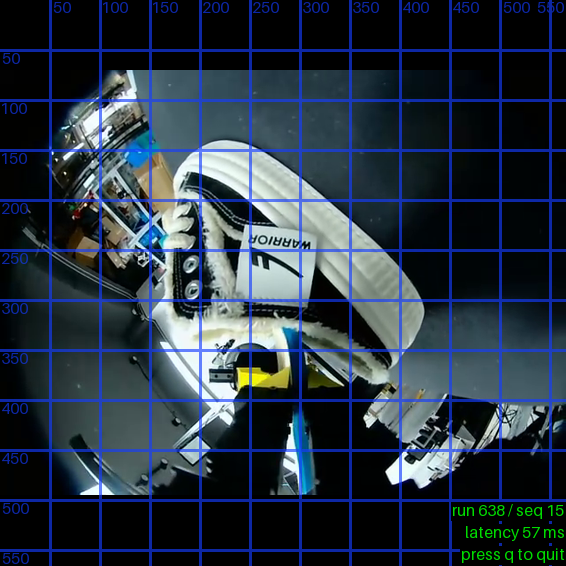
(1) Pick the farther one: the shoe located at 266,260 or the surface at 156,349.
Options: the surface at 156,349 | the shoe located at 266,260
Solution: the surface at 156,349
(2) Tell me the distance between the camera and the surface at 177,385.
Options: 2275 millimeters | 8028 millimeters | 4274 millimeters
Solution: 2275 millimeters
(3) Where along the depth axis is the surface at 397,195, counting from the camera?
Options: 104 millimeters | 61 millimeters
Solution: 61 millimeters
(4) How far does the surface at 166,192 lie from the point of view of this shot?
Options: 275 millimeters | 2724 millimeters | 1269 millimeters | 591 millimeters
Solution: 591 millimeters
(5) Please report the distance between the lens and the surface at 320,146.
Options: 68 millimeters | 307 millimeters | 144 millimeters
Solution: 68 millimeters
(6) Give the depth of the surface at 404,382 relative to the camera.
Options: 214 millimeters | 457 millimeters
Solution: 214 millimeters
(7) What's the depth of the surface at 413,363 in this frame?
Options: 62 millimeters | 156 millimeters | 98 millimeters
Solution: 156 millimeters
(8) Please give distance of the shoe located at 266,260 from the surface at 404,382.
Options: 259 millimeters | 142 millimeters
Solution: 259 millimeters
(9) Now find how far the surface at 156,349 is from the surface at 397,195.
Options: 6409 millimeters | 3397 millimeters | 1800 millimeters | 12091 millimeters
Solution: 3397 millimeters
